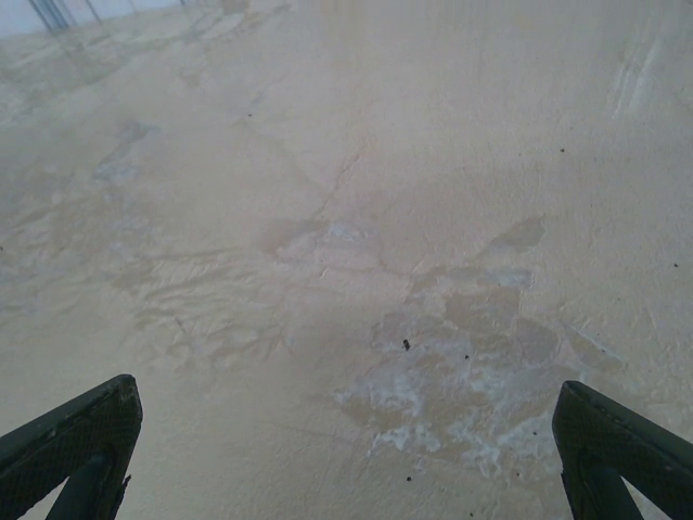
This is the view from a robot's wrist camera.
The camera depth at the spot at (284, 137) is ten inches.
When the spot at (585, 220) and the spot at (656, 60) are compared by distance to the camera, the closer is the spot at (585, 220).
The estimated depth of the spot at (75, 260) from the camera is nine inches.
From the viewpoint of this photo, the spot at (59, 220) is nine inches away.
Comparing the spot at (21, 422) with the spot at (539, 181), the nearer to the camera is the spot at (21, 422).
